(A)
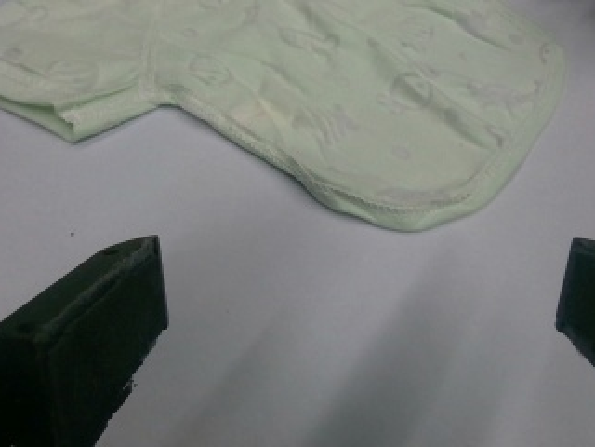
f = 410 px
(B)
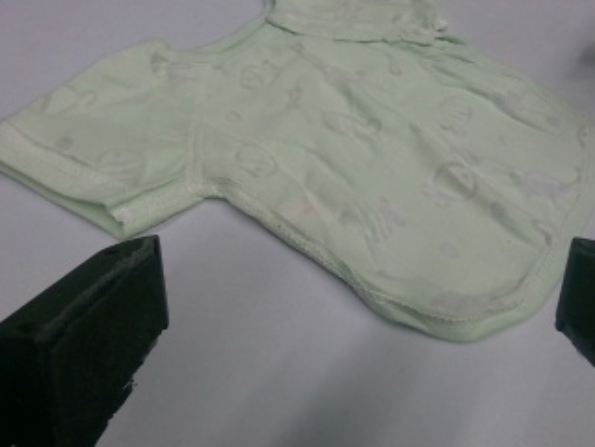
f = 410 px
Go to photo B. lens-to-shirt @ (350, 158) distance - 7.9 inches
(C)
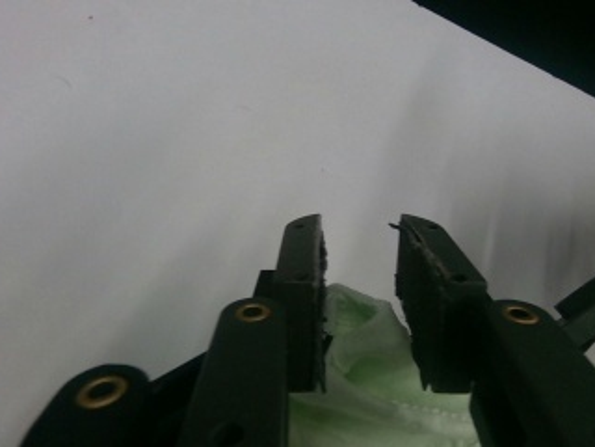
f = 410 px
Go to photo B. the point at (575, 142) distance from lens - 8.9 inches
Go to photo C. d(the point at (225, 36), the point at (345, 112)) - 3.2 inches
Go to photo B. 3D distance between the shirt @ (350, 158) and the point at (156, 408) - 5.3 inches
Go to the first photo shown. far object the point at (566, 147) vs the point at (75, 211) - The point at (566, 147)
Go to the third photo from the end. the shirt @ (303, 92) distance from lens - 7.7 inches
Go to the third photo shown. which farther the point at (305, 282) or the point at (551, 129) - The point at (551, 129)
